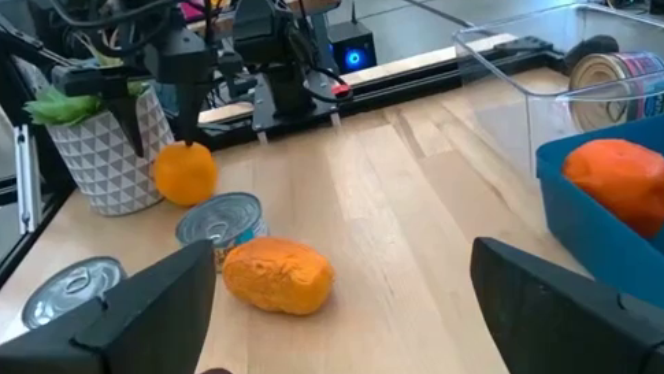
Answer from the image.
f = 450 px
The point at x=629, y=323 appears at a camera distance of 6.7 cm.
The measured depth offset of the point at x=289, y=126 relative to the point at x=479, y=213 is 22.3 cm.
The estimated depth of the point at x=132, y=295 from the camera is 7.3 cm.
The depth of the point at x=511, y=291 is 9.2 cm.
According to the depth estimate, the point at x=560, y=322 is 7.8 cm from the camera.
